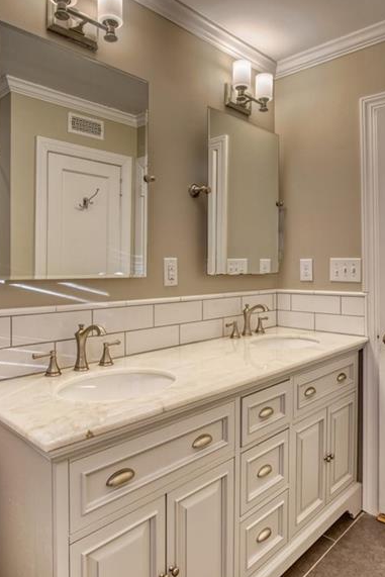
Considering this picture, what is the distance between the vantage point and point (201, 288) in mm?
2052

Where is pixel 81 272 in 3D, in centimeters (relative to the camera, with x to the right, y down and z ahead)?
(-41, -6, 156)

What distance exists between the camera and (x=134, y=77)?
167 cm

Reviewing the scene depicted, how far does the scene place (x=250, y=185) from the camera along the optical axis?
2211 mm

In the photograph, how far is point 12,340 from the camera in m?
1.40

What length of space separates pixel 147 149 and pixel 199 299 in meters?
0.73

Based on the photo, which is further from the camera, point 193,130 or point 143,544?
point 193,130

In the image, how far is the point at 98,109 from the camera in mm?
1577

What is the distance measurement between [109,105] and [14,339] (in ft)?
3.06

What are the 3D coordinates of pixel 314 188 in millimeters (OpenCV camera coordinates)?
(675, -554, 2281)

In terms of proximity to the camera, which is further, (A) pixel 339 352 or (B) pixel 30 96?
(A) pixel 339 352

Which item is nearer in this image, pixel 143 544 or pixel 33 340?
pixel 143 544

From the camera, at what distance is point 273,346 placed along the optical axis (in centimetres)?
216

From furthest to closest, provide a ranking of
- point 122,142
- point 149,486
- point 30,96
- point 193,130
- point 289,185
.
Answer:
point 289,185 > point 193,130 > point 122,142 > point 30,96 > point 149,486

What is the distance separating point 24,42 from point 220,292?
134 cm

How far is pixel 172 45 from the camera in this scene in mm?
1864

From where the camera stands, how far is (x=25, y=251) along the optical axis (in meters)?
1.42

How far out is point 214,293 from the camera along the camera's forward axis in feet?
6.92

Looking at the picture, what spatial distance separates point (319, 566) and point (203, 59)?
2316 millimetres

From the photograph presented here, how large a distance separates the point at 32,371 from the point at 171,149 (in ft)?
3.58

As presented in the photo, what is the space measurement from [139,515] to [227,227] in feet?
4.49

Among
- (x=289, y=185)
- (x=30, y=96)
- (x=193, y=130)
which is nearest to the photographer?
(x=30, y=96)

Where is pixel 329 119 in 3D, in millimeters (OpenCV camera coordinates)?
(740, -909, 2201)
